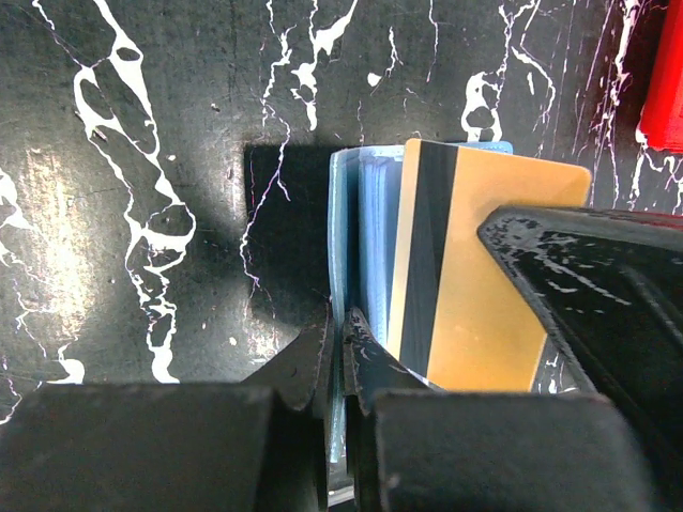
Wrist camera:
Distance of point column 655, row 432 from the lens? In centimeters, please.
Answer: 9.4 cm
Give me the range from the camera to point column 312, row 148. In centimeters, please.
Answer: 18.2 cm
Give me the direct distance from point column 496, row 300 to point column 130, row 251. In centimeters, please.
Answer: 13.7 cm
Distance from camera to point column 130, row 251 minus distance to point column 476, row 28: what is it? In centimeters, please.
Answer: -3.2 cm
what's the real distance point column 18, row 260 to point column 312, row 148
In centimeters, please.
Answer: 12.0 cm
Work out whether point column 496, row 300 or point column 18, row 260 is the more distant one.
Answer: Point column 18, row 260
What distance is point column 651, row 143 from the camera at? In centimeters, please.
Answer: 24.5 cm
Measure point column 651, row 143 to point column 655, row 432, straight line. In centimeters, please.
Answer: 21.7 cm
